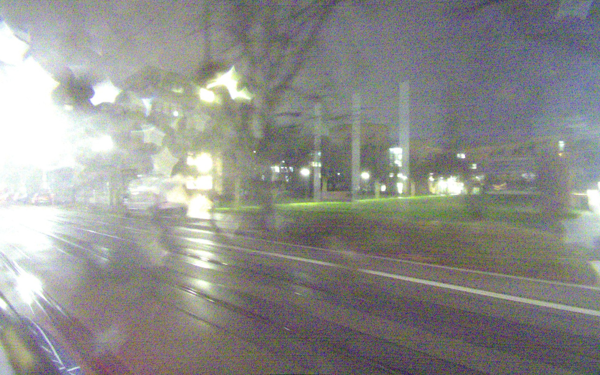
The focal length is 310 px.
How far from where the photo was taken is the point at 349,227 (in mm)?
9565

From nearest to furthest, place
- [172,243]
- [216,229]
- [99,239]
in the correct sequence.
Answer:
[99,239] < [216,229] < [172,243]

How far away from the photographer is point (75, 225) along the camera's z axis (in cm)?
1542

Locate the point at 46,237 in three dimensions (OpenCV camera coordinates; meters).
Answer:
(-8.72, 1.75, 10.92)

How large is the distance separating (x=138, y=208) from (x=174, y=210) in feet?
9.47

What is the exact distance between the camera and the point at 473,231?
25.1 feet

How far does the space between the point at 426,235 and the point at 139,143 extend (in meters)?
54.1

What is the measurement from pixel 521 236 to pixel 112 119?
70.1 meters

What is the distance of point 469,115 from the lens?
27.3 meters

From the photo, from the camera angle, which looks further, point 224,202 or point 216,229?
point 224,202

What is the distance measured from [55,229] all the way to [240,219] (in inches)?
330

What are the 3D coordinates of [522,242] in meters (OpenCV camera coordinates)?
(5.00, 1.19, 6.86)

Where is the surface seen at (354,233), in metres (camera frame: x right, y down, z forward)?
(1.76, 1.36, 9.29)

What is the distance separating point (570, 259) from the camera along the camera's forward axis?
6.16 metres

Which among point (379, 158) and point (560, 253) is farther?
point (379, 158)

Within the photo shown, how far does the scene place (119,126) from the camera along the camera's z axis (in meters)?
58.7

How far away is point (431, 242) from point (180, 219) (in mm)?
14030

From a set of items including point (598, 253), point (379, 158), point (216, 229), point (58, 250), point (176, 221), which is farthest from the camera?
point (379, 158)

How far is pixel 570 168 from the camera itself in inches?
409

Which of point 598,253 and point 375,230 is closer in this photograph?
point 598,253

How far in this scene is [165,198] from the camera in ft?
58.1

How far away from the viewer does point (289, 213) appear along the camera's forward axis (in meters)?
19.0

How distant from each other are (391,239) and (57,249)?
909 centimetres
